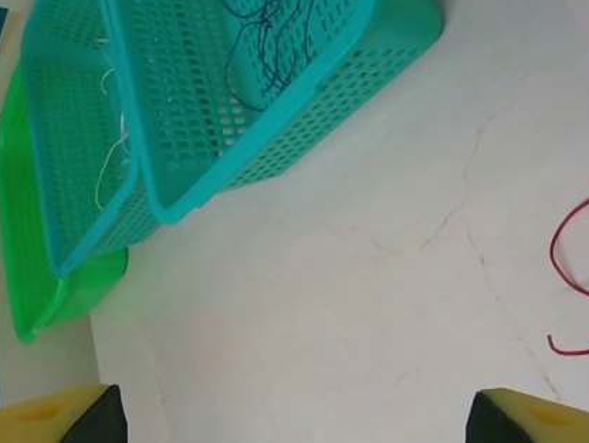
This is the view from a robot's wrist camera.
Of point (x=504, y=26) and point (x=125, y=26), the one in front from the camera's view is point (x=504, y=26).
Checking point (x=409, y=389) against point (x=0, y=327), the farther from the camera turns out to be point (x=0, y=327).
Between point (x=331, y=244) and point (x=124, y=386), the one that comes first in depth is point (x=331, y=244).
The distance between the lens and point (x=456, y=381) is 340 mm.
